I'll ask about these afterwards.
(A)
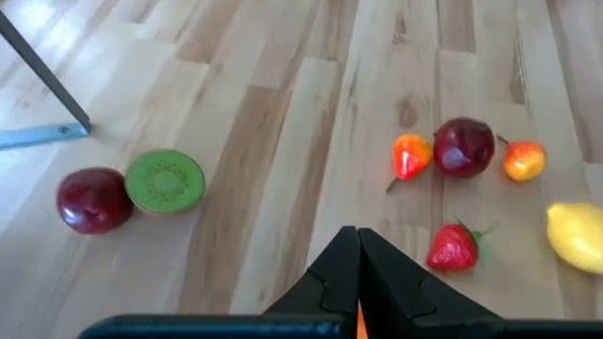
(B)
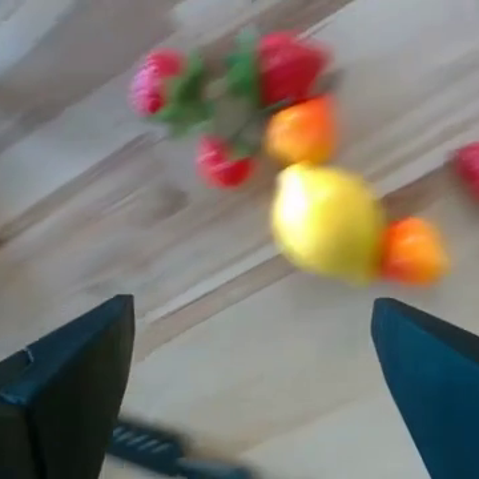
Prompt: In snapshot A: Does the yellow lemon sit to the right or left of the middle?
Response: right

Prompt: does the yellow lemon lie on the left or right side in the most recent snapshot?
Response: right

